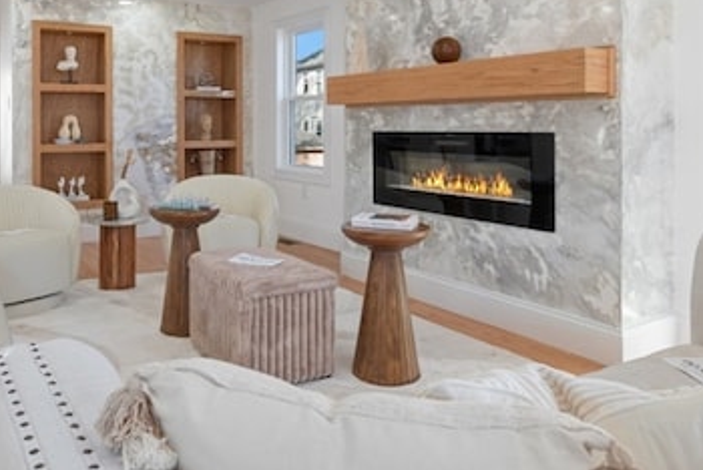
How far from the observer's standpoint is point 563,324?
3.59 metres

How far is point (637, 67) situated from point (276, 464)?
10.5ft

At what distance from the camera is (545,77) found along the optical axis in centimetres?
331

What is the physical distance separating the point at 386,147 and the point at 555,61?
154cm

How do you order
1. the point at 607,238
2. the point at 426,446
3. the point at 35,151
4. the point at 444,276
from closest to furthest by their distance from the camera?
the point at 426,446 → the point at 607,238 → the point at 444,276 → the point at 35,151

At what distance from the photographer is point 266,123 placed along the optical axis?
6564mm

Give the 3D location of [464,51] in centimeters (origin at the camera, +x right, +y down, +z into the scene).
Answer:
(68, -115, 393)

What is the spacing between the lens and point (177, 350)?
310cm

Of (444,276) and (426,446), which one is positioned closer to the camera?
(426,446)

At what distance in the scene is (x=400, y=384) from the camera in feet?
9.33

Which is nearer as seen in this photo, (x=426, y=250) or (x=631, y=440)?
(x=631, y=440)

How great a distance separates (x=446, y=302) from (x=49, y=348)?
333 cm

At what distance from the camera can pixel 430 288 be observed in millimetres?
4262

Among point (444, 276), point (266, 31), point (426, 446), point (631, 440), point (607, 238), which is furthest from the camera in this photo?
point (266, 31)

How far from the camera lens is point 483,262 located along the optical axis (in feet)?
13.1

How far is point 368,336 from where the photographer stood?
2.88m

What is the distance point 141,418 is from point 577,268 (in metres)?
3.15

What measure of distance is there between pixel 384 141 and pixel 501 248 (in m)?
1.21

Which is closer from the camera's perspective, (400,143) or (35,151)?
(400,143)

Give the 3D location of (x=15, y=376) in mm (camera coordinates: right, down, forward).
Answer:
(-522, 221, 920)

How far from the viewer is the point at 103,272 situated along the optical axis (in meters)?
4.13

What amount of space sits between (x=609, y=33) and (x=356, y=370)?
2.06 meters

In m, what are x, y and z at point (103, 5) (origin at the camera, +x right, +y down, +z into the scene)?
(-2.42, -2.25, 5.63)
